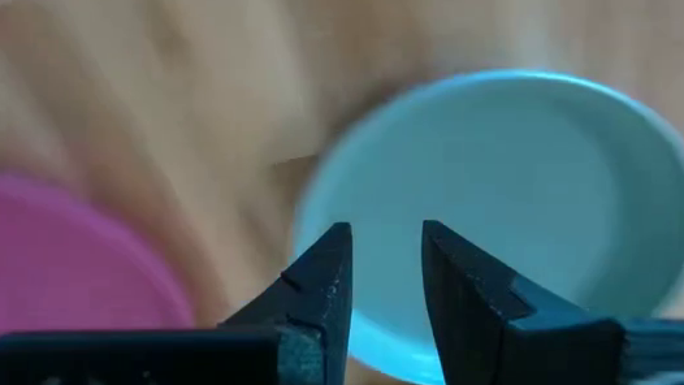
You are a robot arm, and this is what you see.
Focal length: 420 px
the pink plate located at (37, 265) separation from fingertips (cm)	24.9
